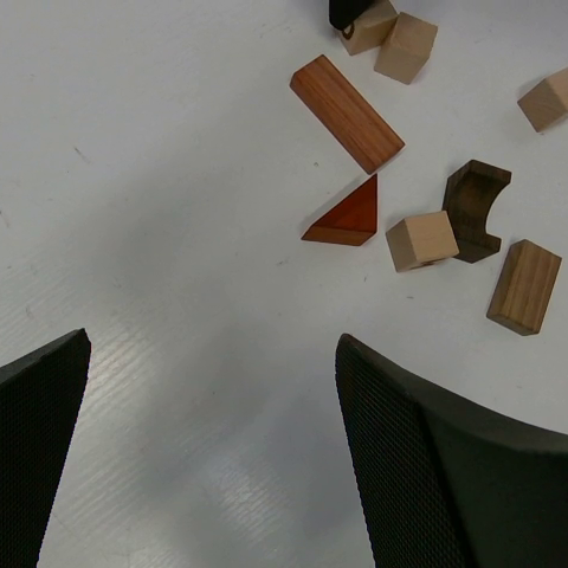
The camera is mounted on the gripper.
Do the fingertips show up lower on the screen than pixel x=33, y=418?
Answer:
No.
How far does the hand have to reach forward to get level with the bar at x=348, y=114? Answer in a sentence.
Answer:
Ignoring sideways offset, the bar at x=348, y=114 is ahead of the fingertips along the tool axis by 21.7 cm.
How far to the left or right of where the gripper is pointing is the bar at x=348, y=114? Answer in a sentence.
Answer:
Seen from the wrist camera, the bar at x=348, y=114 is offset from the fingertips by 8.7 cm right.
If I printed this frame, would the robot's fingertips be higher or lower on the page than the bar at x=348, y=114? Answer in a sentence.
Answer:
In the frame, the robot's fingertips appear lower than the bar at x=348, y=114.
